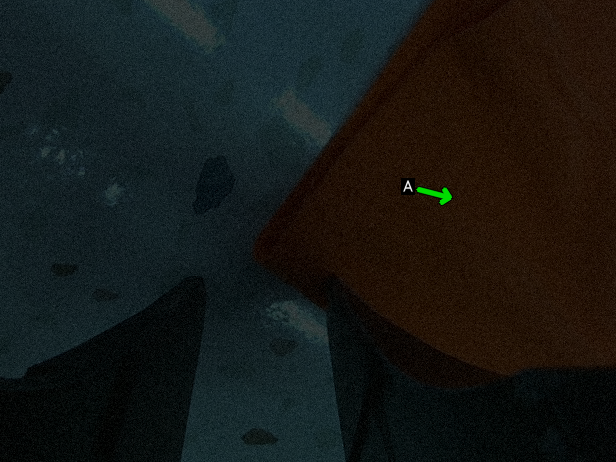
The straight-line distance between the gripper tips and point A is 76 millimeters.
